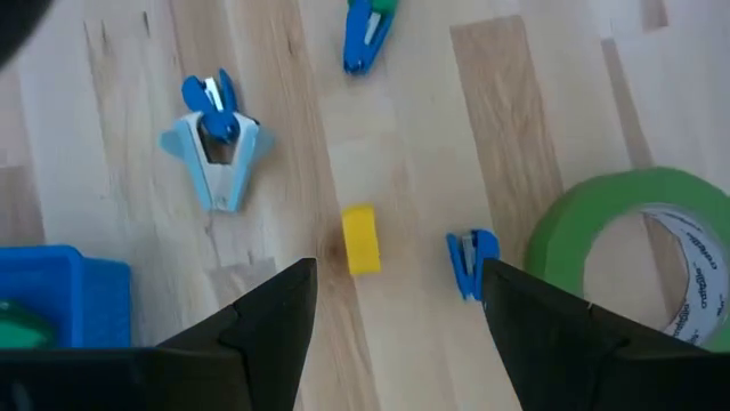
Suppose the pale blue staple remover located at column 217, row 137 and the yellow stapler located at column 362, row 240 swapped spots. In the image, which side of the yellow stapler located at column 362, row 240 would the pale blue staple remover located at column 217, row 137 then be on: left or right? Right.
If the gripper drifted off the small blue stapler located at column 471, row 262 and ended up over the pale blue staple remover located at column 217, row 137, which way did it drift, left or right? Left.
